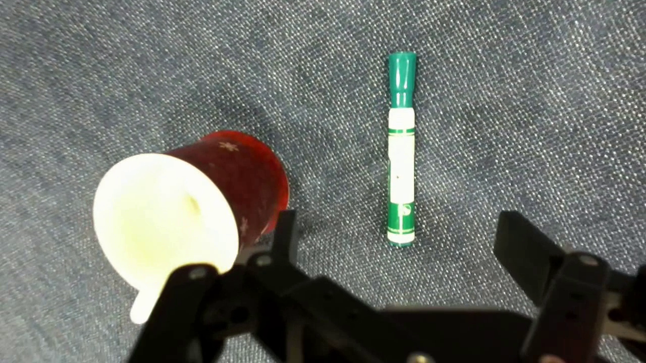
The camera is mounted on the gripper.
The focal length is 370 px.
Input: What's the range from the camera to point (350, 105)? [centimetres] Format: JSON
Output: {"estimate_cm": 25.6}
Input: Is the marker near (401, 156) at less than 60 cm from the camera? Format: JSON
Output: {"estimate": true}
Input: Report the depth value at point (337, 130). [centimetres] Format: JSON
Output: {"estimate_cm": 26.3}
